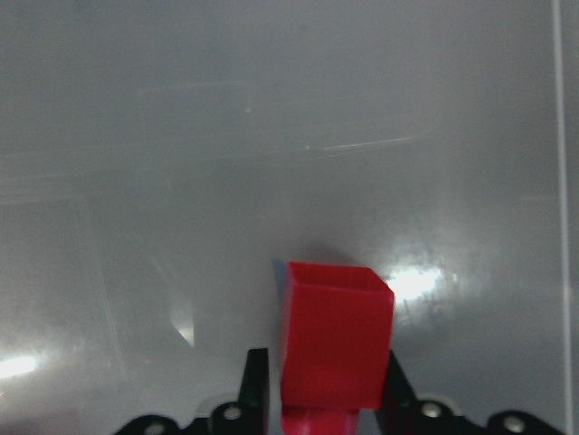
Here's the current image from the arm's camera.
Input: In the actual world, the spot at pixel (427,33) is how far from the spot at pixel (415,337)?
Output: 116 mm
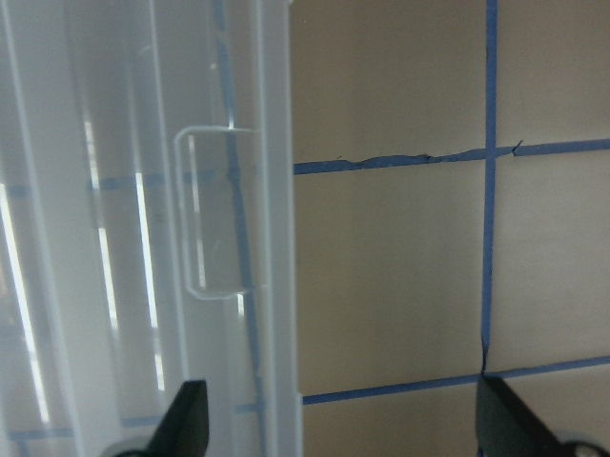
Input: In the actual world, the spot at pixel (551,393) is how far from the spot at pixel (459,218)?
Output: 237 mm
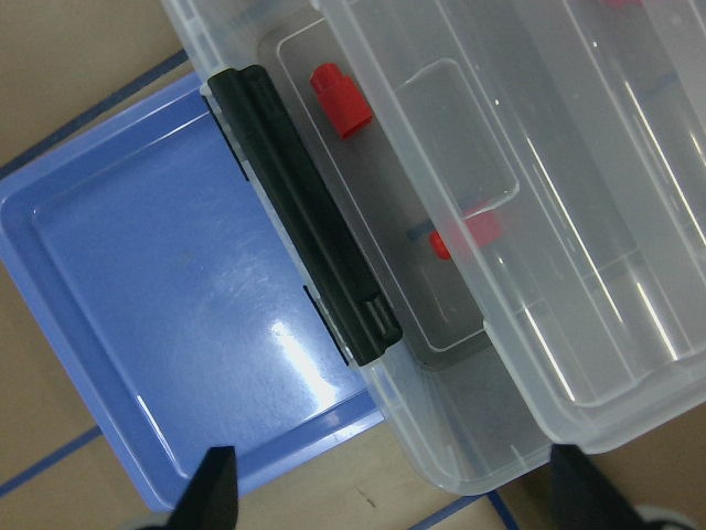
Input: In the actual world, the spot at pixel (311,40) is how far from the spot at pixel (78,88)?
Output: 208 mm
